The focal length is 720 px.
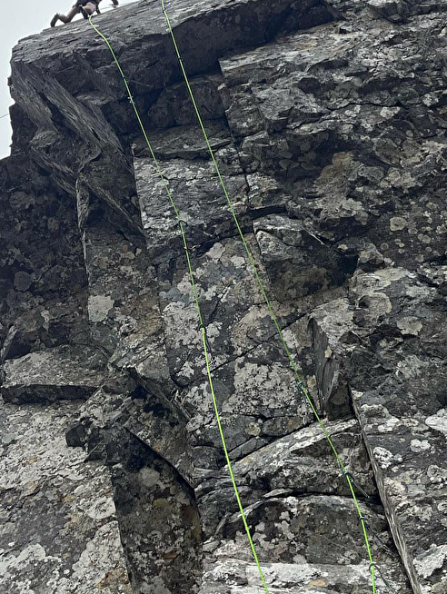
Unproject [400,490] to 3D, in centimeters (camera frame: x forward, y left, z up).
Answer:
(431, -104, -115)

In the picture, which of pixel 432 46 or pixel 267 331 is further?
pixel 432 46

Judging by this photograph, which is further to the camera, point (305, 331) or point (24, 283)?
point (24, 283)

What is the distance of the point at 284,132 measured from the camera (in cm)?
699

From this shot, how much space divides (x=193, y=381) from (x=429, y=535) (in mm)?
2386

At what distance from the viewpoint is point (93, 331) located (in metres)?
7.93

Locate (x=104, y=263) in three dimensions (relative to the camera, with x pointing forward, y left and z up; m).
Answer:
(8.30, 1.38, 0.38)

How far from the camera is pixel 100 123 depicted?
8413mm

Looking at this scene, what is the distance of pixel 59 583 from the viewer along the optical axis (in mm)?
6492

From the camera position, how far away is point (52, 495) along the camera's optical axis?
745 centimetres

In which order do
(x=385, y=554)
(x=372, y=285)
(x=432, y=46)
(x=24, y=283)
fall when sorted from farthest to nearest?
(x=24, y=283)
(x=432, y=46)
(x=372, y=285)
(x=385, y=554)

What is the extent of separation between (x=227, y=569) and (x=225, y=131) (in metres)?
4.87

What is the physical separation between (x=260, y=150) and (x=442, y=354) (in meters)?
2.88

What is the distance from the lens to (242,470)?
5.11 metres

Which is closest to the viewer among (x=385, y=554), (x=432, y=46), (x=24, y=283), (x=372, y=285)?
(x=385, y=554)

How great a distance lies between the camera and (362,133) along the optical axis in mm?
6741

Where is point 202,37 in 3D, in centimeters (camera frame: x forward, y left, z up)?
(828, 25, 297)

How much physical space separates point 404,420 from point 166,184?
3.72 m

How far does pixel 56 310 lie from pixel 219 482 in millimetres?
4876

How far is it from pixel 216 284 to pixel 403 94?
2590mm

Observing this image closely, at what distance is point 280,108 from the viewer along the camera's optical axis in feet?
23.4

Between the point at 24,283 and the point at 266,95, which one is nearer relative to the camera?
the point at 266,95

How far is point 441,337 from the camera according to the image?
523 centimetres
